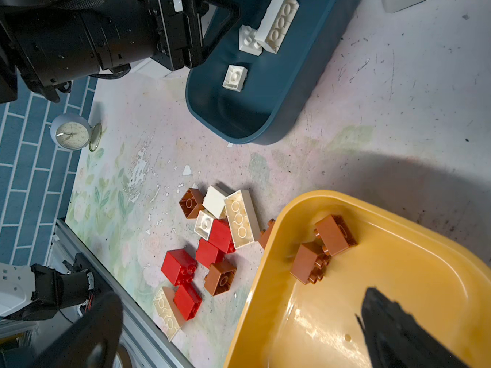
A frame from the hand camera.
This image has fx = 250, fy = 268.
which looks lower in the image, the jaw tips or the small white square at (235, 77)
the jaw tips
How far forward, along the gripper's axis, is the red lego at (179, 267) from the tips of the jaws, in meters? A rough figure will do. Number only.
0.19
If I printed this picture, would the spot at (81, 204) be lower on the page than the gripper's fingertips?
no
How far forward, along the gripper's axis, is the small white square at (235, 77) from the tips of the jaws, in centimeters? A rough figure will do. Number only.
32
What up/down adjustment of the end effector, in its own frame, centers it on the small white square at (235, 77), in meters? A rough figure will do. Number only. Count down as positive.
-0.03
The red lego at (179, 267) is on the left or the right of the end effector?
left
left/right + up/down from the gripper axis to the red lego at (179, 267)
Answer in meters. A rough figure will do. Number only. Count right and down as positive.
(-0.08, 0.20)
